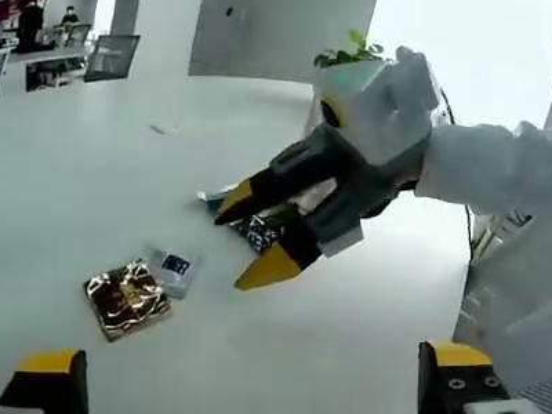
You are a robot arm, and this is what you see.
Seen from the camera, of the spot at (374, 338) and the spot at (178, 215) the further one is the spot at (178, 215).
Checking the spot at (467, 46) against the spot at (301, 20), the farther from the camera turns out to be the spot at (301, 20).
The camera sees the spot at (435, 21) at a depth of 6 ft.
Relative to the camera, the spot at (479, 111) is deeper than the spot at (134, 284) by 6 ft.
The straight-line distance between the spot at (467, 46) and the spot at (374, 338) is 9 ft.
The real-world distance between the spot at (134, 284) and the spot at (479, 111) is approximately 9 ft.
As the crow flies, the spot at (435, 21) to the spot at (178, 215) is 9 ft.
